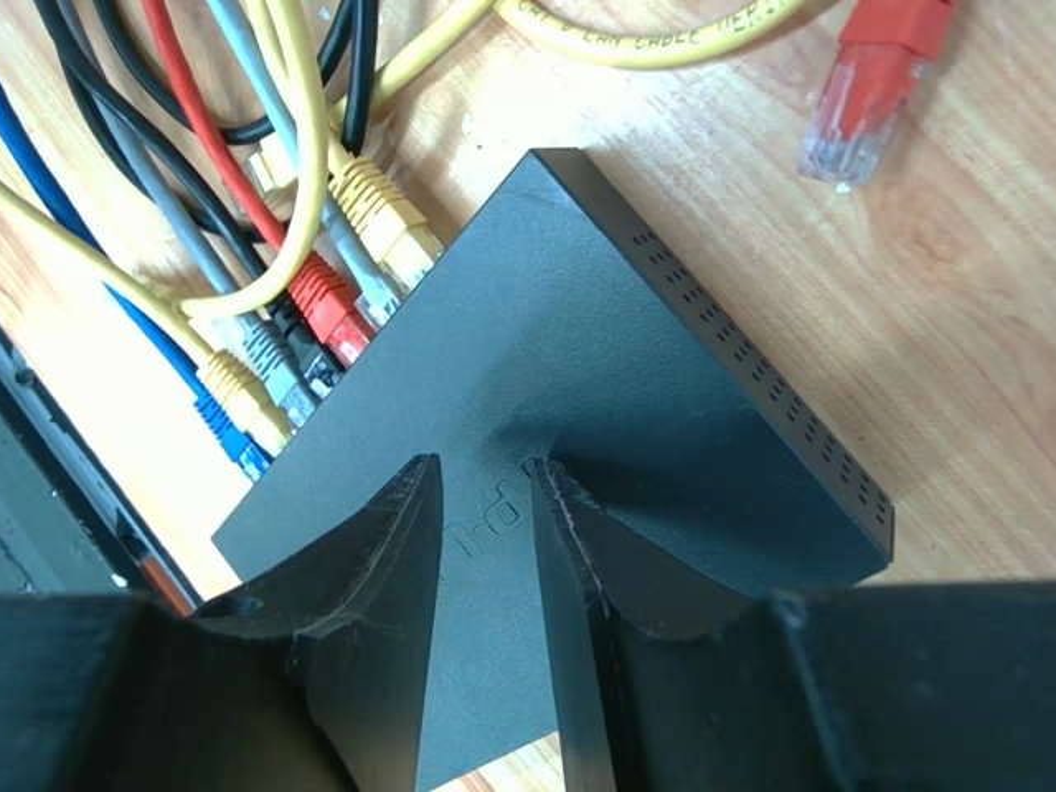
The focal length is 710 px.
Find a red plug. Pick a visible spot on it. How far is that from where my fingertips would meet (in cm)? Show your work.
Where the fingertips would meet: pixel (493, 475), depth ~ 14.9 cm
Red plug: pixel (908, 50), depth ~ 11.7 cm
Forward = object depth - fingertip depth = 11.7 - 14.9 = -3.2 cm
Right of the fingertips ~ 6.9 cm
Down from the fingertips ~ -7.4 cm
Total distance = sqrt(forward**2 + right**2 + down**2) = sqrt((-3.2)**2 + 6.9**2 + (-7.4)**2) = 10.6 cm
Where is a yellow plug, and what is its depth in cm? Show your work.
Location: (390, 223)
Opposite edges: (362, 240), (404, 199)
Apparent size = sqrt((404 - 362)**2 + (240 - 199)**2) = 59 px
Real size ~ 1.4 cm
Depth = focal length * real size / apparent size = 710 * 1.4 / 59 = 16.8 cm
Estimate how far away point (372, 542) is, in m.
0.10
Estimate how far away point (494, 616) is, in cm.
16.7
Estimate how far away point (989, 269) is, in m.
0.12
